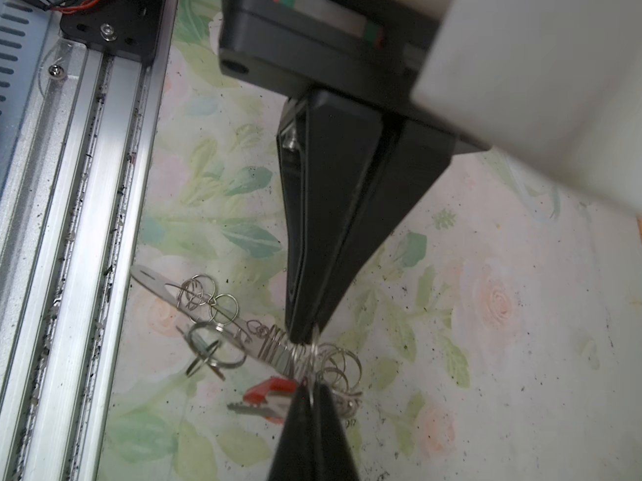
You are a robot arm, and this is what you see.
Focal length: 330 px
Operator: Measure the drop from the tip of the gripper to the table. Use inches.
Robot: 7.5 inches
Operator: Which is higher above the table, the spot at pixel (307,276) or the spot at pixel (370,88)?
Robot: the spot at pixel (370,88)
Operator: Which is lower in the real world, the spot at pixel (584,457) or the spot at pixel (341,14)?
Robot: the spot at pixel (584,457)
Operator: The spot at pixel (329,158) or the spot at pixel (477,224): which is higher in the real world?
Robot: the spot at pixel (329,158)
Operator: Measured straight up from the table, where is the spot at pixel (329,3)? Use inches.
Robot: 8.8 inches
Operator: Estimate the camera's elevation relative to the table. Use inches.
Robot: 11.3 inches
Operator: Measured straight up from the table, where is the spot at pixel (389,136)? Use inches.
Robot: 8.3 inches
